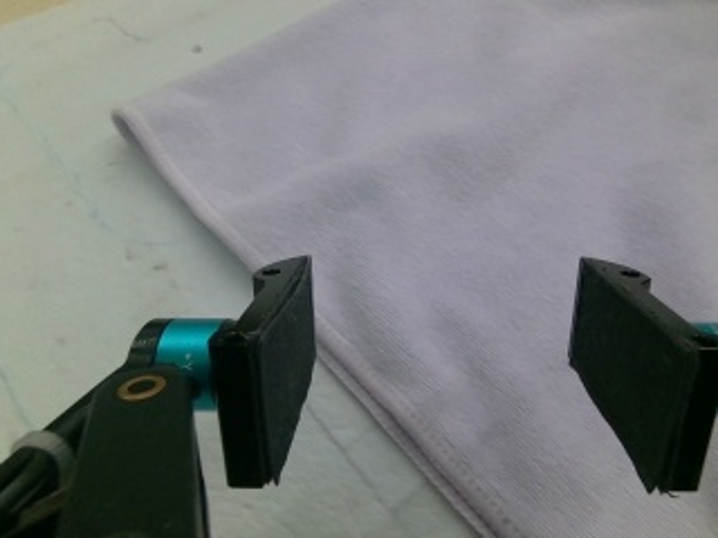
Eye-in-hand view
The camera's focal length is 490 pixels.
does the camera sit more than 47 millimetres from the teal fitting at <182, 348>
yes
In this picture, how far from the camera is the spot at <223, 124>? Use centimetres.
23.9 centimetres
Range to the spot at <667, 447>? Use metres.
0.069 metres
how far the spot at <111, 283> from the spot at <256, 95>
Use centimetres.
11.8 centimetres
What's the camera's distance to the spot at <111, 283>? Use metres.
0.192 metres
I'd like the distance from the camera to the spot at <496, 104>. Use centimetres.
23.9 centimetres
